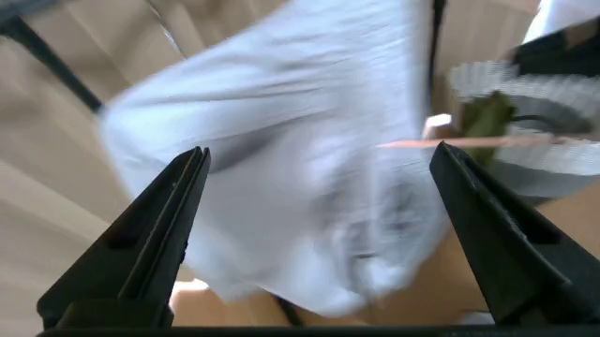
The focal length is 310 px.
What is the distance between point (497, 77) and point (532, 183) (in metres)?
0.37

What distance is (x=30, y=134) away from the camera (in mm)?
538

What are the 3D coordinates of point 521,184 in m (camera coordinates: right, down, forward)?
(0.703, 0.060, 0.945)

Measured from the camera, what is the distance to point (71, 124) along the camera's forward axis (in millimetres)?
557

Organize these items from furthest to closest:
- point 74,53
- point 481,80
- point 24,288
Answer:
1. point 481,80
2. point 24,288
3. point 74,53

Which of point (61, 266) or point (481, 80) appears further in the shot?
point (481, 80)

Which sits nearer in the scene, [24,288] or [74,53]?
[74,53]

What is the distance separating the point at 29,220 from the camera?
0.62 m

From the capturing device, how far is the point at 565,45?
3.021 feet

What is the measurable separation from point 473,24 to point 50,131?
1.25m

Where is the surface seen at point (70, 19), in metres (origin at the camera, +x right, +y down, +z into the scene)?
(-0.355, -0.231, 0.478)

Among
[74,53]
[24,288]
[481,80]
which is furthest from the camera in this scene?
[481,80]

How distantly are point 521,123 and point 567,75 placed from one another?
28.8cm

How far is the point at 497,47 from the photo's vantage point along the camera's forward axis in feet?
4.06

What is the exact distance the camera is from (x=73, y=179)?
2.064ft

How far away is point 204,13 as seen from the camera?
1.905 feet

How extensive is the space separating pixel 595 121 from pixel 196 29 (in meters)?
1.20

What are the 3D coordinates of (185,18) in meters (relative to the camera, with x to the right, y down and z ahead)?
(-0.193, -0.257, 0.529)

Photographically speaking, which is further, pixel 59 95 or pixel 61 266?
pixel 61 266

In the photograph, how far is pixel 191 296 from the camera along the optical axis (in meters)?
1.19

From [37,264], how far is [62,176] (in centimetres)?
25.8

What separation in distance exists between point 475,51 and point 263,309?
49.47 inches

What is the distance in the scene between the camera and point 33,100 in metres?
0.51
